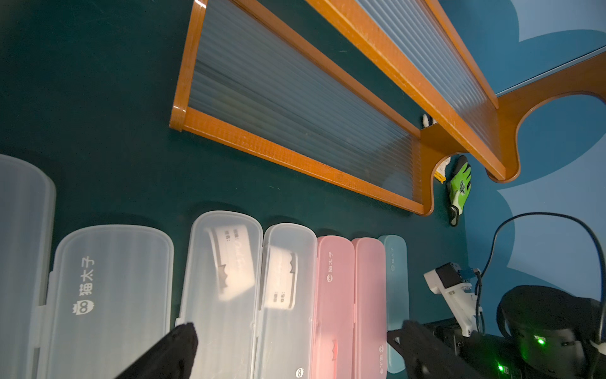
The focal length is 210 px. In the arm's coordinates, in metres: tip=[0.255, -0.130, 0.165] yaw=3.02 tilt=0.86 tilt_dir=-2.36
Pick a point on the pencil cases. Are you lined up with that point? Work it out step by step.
Pencil cases: pixel (334, 288)
Spot straight below the gripper: (217, 277)
Error right in the picture ≈ 0.161 m
Error up in the picture ≈ -0.031 m
Picture right, in the arm's axes = (cos(yaw), sin(yaw)) = (cos(3.02), sin(3.02)) = (-0.993, 0.121)
Picture up, in the arm's axes = (-sin(yaw), cos(yaw)) = (-0.121, -0.993)
Move = error right × picture right + error up × picture up = 0.161 × (-0.993, 0.121) + (-0.031) × (-0.121, -0.993) = (-0.156, 0.050) m
Goal = tip + move = (0.255, -0.130) + (-0.156, 0.050) = (0.099, -0.080) m
Length of the move = √((-0.156)² + 0.050²) = 0.164 m
Lined up (within 0.02 m)? 0.164 ≥ 0.02, so no
